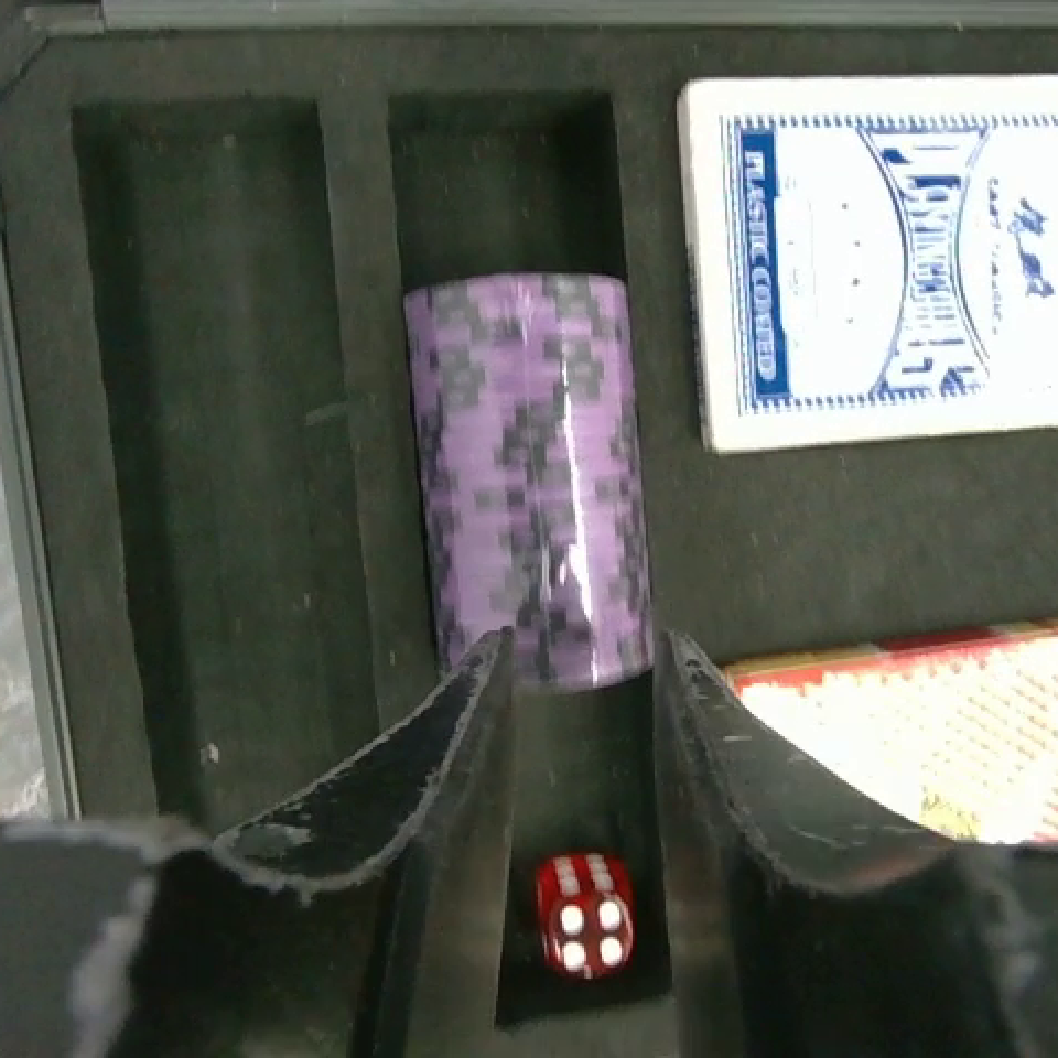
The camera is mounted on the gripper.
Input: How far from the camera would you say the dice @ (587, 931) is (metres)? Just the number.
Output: 0.19
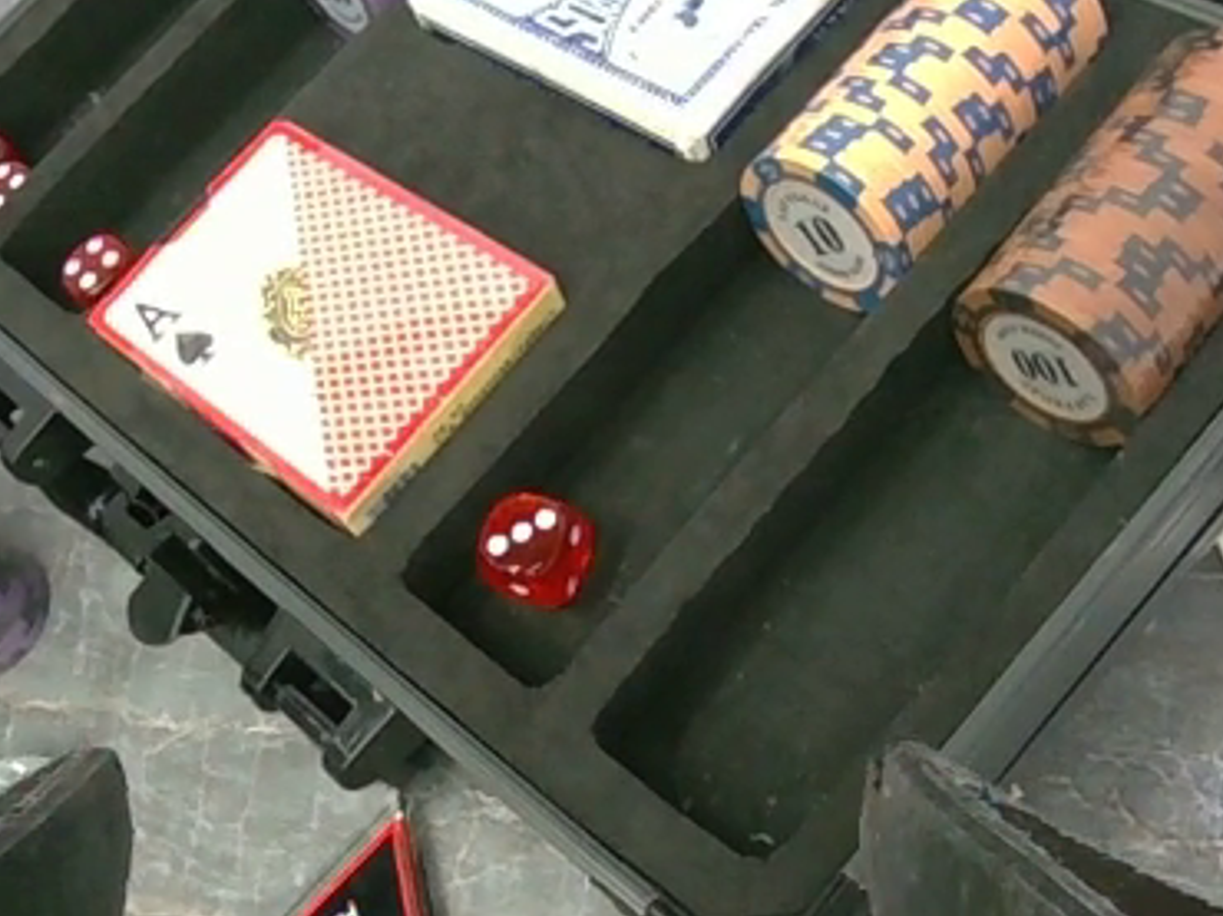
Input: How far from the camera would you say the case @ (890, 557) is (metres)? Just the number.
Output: 0.27
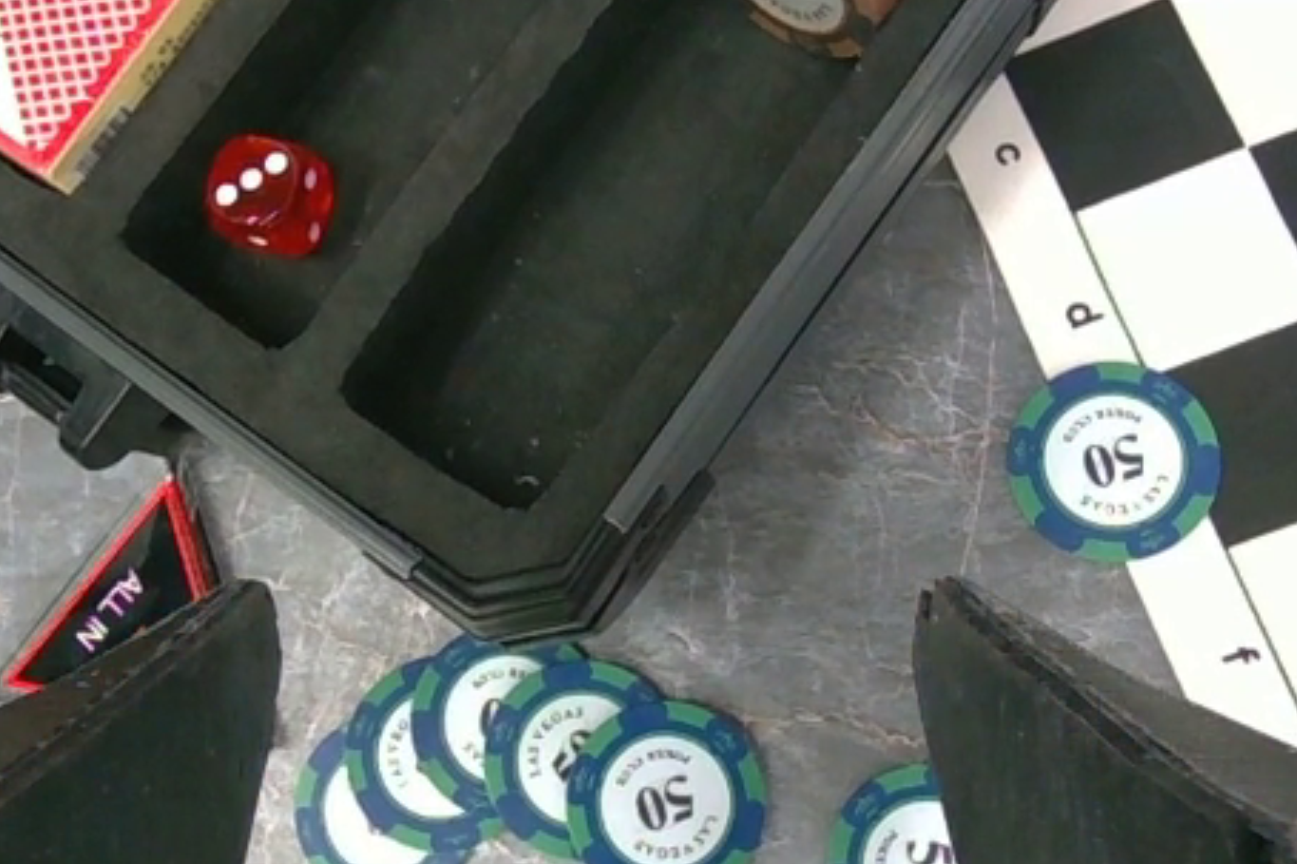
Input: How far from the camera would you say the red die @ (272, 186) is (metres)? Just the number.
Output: 0.22
